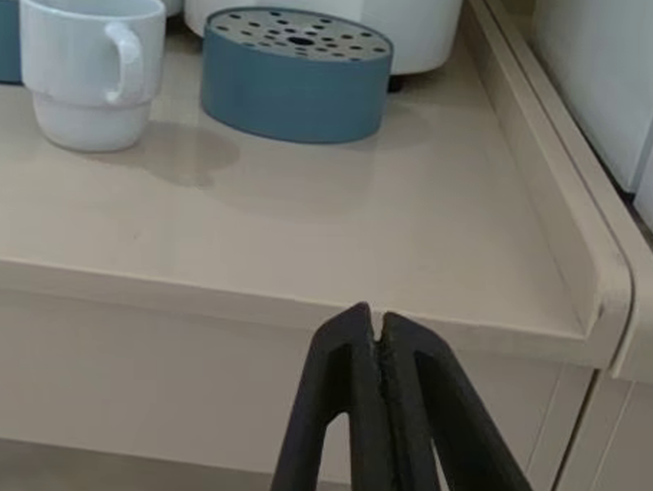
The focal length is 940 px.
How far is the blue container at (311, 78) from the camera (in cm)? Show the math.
Actual size ≈ 11.2 cm
Edge pixels: (204, 59), (386, 92)
Size in the image = √((386 − 204)² + (92 − 59)²) = 185 px
Distance from the camera = focal length × actual size ÷ size in the image = 940 × 11.2 ÷ 185 = 56.9 cm
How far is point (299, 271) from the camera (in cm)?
42.7
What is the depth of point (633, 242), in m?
0.431
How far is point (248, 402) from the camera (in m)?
0.437
